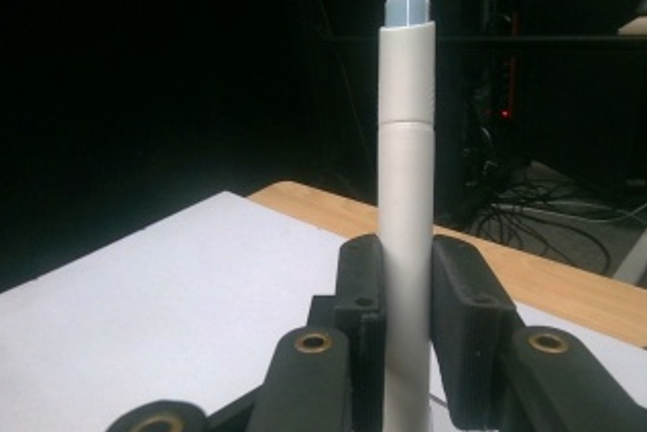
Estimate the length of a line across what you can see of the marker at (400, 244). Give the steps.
Physical size ~ 1.0 cm
Endpoints: (383, 244), (430, 244)
Size in the image = 430 - 383 = 47 px
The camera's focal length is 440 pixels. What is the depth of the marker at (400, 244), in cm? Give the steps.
Distance from the camera = focal length * physical size / size in the image = 440 * 1.0 / 47 = 9.4 cm
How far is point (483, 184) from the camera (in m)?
1.95
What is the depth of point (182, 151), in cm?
97.8
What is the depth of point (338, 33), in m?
1.42
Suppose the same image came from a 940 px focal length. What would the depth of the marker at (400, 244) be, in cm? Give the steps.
Distance from the camera = focal length * physical size / size in the image = 940 * 1.0 / 47 = 20.0 cm
